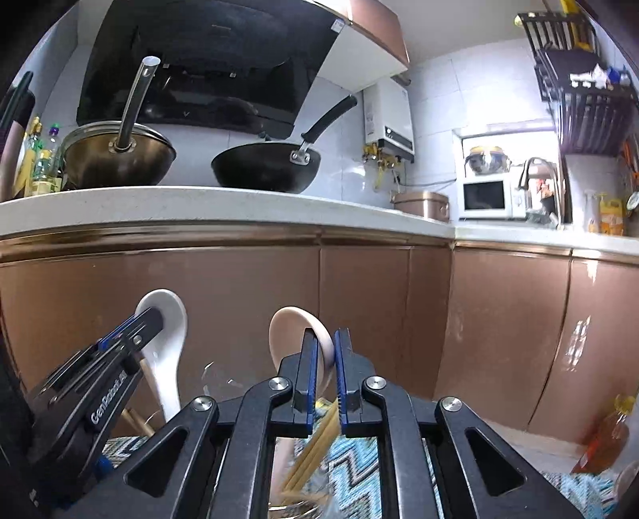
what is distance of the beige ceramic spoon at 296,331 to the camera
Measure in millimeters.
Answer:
128 millimeters
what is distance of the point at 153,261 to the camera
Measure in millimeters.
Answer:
256 millimeters
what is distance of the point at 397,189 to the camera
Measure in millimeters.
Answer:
1455 millimeters
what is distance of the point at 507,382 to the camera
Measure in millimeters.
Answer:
626 millimeters
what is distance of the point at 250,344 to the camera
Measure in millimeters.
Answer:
355 millimeters
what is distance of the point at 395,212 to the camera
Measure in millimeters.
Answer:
540 millimeters
